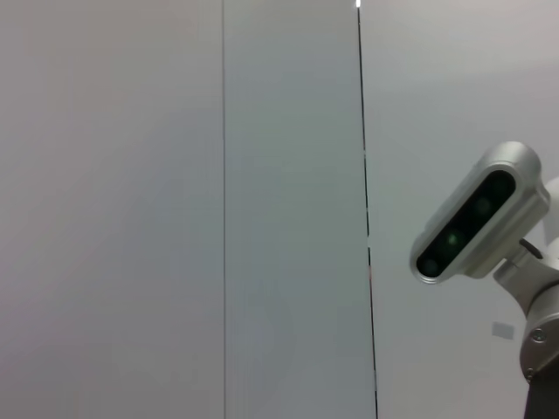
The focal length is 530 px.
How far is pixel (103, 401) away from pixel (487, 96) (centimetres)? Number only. 67.1
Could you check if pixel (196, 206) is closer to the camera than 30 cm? No.
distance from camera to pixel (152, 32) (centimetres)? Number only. 47.5
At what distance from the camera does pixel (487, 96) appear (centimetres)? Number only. 79.7
